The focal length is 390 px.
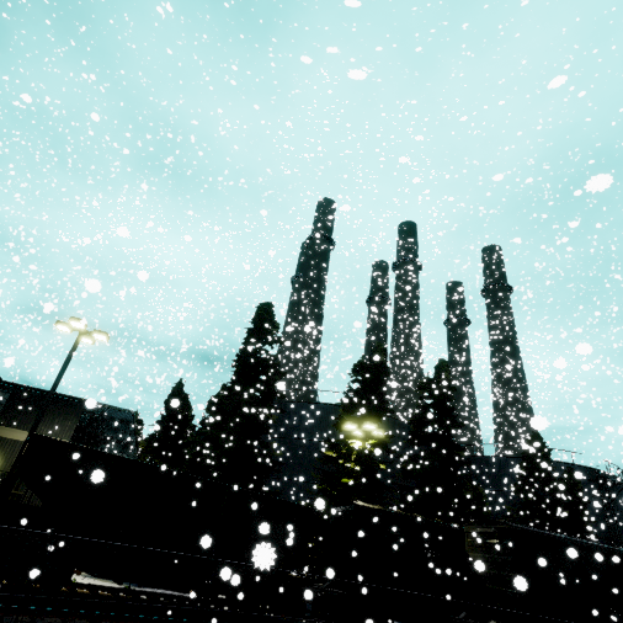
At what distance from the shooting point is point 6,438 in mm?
19350

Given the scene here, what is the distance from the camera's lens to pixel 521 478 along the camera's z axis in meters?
33.9

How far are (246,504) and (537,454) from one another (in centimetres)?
2794

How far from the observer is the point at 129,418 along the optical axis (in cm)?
3220

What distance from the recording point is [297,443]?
31.9 m

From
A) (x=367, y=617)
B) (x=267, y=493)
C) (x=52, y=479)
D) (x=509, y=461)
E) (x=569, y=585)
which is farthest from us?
(x=509, y=461)

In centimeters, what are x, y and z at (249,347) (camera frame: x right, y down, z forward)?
(-144, 84, 880)

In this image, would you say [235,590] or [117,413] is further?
[117,413]

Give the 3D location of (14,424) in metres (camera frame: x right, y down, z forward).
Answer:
(-15.29, 5.83, 19.21)

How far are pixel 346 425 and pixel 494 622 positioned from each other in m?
11.5

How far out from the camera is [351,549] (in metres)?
17.8

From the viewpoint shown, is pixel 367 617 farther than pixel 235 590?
Yes

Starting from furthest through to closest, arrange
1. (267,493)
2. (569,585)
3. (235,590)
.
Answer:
(267,493)
(569,585)
(235,590)

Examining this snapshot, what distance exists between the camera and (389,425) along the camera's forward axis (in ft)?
109

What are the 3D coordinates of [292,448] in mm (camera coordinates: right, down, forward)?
(-1685, 11077, 31818)

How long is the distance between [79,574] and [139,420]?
29095 millimetres

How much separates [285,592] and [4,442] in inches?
618

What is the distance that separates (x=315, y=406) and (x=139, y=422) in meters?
24.4

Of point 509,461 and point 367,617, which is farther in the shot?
point 509,461

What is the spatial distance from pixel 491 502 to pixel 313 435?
18972 millimetres

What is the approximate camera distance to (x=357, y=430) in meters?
25.6

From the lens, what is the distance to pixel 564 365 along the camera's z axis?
644 cm

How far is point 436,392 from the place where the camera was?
17.1m
